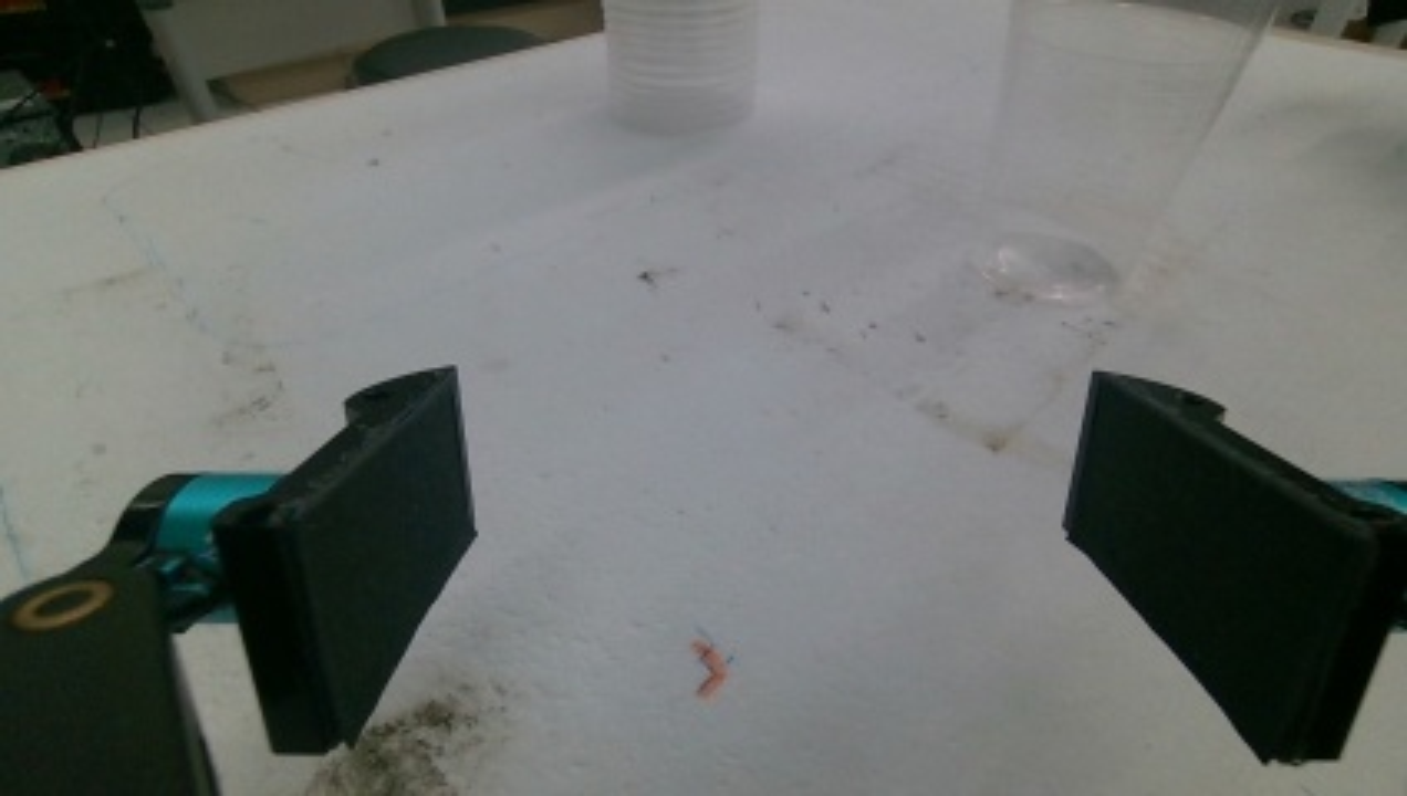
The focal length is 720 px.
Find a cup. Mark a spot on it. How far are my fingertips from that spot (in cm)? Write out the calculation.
Where the fingertips would meet: pixel (765, 445), depth: about 11.4 cm
Cup: pixel (681, 41), depth: about 30.5 cm
Forward = object depth - fingertip depth = 30.5 - 11.4 = 19.1 cm
Right of the fingertips: about -1.9 cm
Down from the fingertips: about -15.9 cm
Straight-line distance = sqrt(forward^2 + right^2 + down^2) = sqrt(19.1^2 + (-1.9)^2 + (-15.9)^2) = 24.9 cm
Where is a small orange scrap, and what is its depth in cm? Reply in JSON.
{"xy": [705, 651], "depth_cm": 13.7}
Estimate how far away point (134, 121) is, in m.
1.817
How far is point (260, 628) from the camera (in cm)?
6.5
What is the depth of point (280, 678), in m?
0.066
